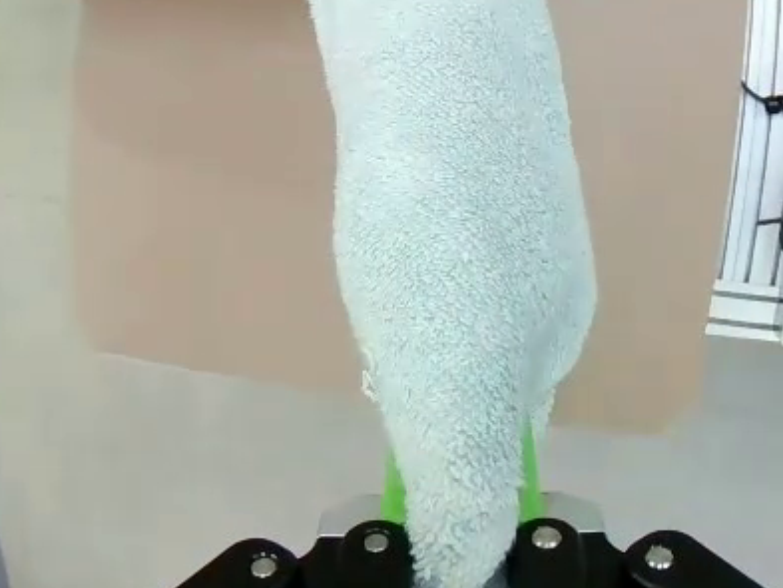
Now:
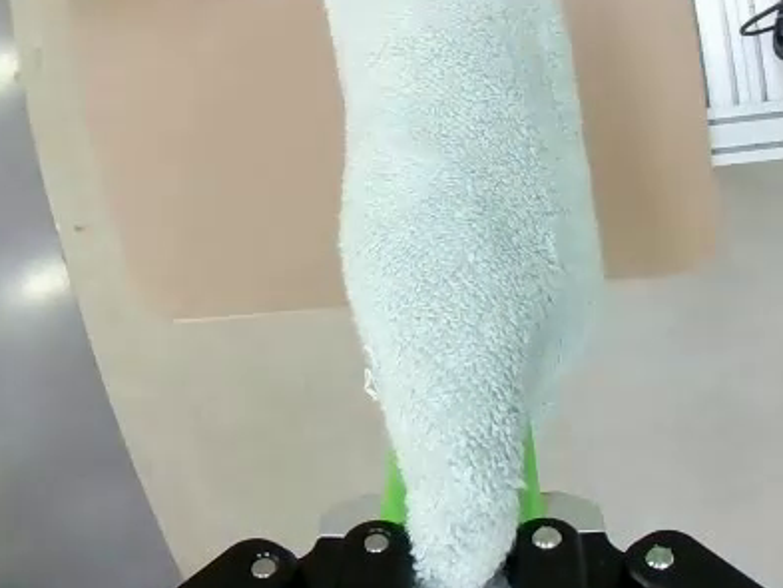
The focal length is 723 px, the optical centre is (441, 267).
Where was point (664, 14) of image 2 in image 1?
[701, 194]
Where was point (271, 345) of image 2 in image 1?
[151, 366]
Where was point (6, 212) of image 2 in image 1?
out of view
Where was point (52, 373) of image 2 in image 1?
out of view
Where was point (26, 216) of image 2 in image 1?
out of view
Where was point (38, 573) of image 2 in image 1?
out of view
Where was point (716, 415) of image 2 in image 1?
hidden
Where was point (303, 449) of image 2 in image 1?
[158, 476]
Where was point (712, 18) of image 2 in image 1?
hidden
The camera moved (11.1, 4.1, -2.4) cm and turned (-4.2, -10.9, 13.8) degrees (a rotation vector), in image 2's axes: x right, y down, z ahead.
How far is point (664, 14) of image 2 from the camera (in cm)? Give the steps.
In image 1: (701, 194)
Lens distortion: too large to triangulate
Depth ≈ 52.8 cm
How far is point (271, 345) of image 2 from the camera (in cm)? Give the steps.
In image 1: (151, 366)
Lens distortion: too large to triangulate
Depth ≈ 178.1 cm
